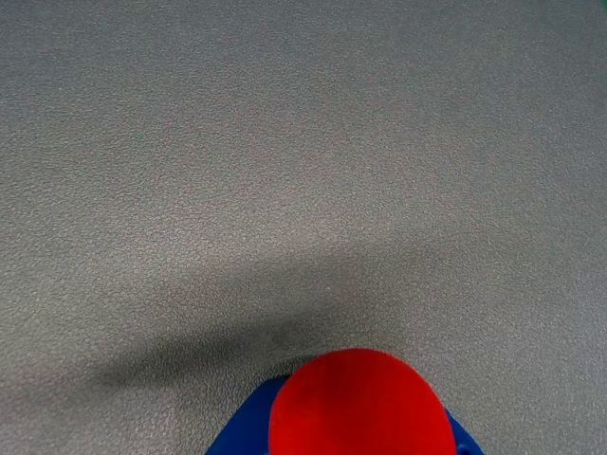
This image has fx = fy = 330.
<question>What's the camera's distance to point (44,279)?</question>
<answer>About 8.3 cm</answer>
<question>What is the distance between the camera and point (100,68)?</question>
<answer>About 10.4 cm</answer>
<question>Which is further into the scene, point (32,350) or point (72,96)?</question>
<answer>Point (72,96)</answer>
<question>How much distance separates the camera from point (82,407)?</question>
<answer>About 7.4 cm</answer>
